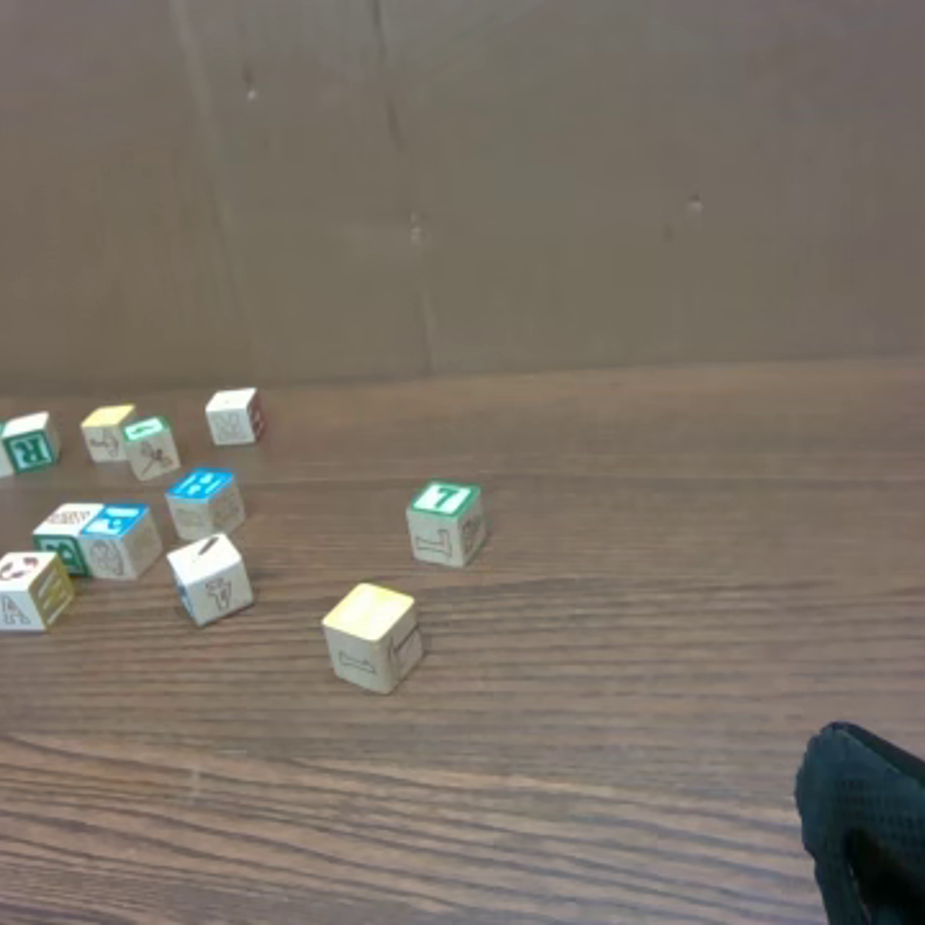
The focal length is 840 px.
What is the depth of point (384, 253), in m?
0.611
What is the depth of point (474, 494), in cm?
42.1
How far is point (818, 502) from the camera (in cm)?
42.2
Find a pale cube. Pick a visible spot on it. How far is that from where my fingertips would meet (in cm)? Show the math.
Where the fingertips would meet: pixel (402, 765), depth ≈ 9.5 cm
Pale cube: pixel (373, 633), depth ≈ 33.9 cm
Forward = object depth − fingertip depth = 33.9 − 9.5 = 24.4 cm
Right of the fingertips ≈ -1.2 cm
Down from the fingertips ≈ 3.6 cm
Total distance = √(forward² + right² + down²) = √(24.4² + (-1.2)² + 3.6²) = 24.7 cm
